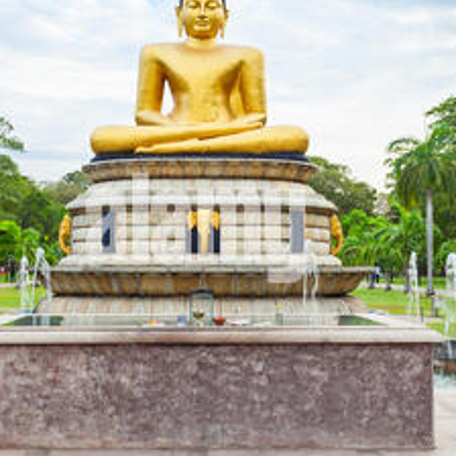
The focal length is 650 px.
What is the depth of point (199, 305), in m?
6.541
